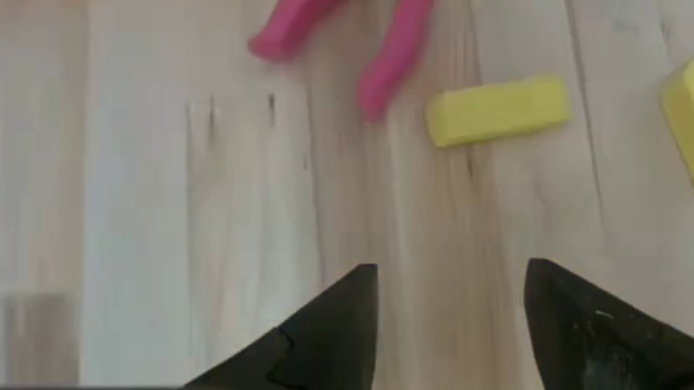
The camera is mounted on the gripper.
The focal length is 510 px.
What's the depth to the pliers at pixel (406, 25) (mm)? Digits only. 222
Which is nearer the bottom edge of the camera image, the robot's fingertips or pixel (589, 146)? the robot's fingertips
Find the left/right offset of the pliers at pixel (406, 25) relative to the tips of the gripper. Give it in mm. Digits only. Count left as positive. 13
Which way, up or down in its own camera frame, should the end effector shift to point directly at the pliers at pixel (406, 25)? up
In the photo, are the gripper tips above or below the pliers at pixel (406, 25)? below
